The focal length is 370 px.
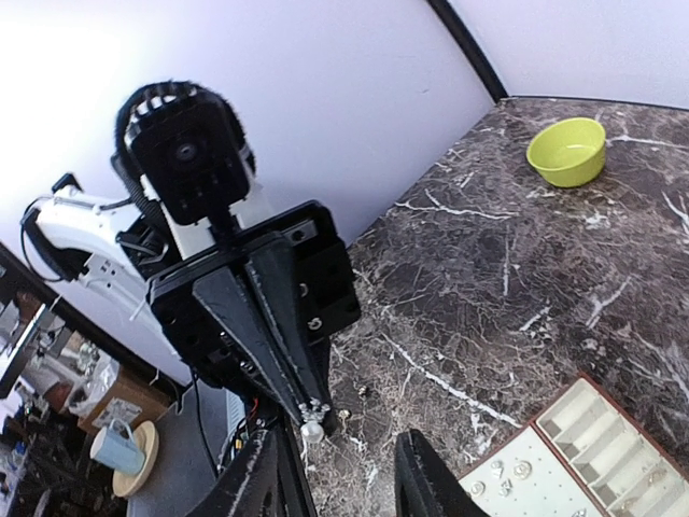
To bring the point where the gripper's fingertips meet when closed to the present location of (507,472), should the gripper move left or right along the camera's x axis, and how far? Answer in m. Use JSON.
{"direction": "right", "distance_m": 0.136}

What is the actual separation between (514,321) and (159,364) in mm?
722

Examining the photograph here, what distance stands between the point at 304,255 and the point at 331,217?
2.6 centimetres

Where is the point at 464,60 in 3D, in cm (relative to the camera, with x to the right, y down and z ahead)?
(28.9, -44.0, 70.4)

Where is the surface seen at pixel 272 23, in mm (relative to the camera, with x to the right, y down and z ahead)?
(-113, -433, 576)

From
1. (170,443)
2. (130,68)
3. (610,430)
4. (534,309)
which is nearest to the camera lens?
(610,430)

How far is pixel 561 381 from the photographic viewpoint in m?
0.28

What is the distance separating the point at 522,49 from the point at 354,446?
728mm

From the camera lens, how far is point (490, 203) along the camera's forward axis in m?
0.51

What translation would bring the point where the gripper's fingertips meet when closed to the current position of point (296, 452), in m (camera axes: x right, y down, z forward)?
(-0.050, 0.199, 0.339)

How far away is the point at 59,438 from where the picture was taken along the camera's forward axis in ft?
7.70

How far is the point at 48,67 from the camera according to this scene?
1.546ft

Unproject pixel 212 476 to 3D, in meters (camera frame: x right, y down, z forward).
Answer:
(-0.194, 0.346, 0.497)

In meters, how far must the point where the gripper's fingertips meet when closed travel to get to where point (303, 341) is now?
0.05

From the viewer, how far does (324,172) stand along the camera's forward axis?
2.304 feet

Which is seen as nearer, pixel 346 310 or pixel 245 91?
pixel 346 310

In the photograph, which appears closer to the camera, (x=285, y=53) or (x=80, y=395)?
(x=285, y=53)

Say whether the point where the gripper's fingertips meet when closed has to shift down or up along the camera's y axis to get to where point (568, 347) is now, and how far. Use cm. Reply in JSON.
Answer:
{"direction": "down", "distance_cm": 3.0}

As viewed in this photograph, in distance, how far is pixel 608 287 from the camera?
0.29 m

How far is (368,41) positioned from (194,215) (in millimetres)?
654

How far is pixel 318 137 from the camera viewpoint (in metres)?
0.68

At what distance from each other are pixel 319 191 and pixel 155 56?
0.41 metres

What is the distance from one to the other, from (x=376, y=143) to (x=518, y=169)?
29.8 cm

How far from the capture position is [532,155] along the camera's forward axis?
433mm

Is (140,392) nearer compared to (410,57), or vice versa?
(410,57)

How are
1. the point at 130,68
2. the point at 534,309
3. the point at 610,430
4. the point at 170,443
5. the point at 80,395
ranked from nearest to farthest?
1. the point at 610,430
2. the point at 534,309
3. the point at 130,68
4. the point at 170,443
5. the point at 80,395

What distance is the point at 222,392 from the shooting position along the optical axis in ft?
2.16
